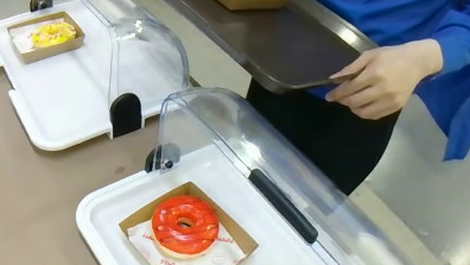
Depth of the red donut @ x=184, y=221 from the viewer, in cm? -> It's 57.1 cm away.
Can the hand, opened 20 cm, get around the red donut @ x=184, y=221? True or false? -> true
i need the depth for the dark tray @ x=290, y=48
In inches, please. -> Depth: 23.9 in.
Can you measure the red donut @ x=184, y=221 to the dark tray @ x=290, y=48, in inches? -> 11.6 in or so.
